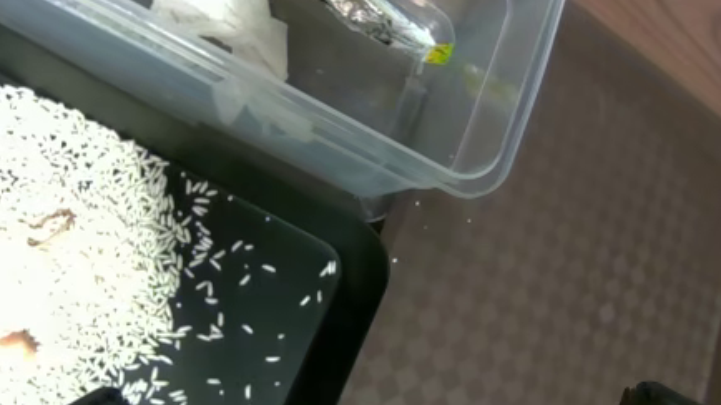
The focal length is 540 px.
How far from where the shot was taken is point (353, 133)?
195mm

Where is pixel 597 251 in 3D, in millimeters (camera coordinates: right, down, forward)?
(161, 33, 361)

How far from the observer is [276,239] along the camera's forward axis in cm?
27.8

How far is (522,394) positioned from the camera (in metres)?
0.324

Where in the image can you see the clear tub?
(502, 107)

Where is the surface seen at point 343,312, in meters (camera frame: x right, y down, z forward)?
(-0.009, 0.059, 0.284)

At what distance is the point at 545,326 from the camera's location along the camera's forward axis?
33.7cm

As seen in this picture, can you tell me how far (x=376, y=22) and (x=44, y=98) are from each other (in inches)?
6.19

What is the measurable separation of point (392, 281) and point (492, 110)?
0.379 ft

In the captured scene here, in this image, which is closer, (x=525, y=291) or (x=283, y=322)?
(x=283, y=322)

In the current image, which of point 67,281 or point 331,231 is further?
point 331,231

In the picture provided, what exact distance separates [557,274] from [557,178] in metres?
0.064

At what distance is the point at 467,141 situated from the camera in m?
0.234

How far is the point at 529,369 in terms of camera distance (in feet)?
1.076

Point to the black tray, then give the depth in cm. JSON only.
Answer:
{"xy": [336, 337], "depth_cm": 28.1}

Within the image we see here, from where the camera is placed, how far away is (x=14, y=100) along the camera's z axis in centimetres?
24.3

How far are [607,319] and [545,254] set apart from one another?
67 mm

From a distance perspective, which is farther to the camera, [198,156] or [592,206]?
[592,206]

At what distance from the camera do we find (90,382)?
0.239m
